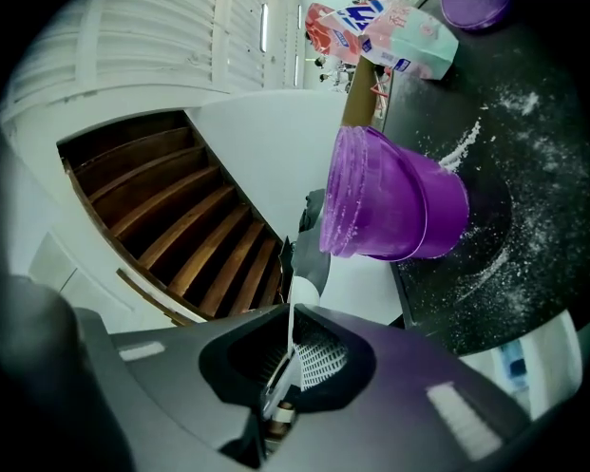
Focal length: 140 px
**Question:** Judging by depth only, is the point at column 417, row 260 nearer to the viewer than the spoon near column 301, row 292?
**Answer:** no

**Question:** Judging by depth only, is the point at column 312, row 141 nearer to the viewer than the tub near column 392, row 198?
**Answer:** no

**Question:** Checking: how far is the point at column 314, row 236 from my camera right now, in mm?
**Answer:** around 579 mm

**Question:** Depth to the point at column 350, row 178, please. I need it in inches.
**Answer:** around 4.1 in

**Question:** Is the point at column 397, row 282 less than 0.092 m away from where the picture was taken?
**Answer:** no

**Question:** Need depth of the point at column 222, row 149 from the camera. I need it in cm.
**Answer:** around 123.8 cm

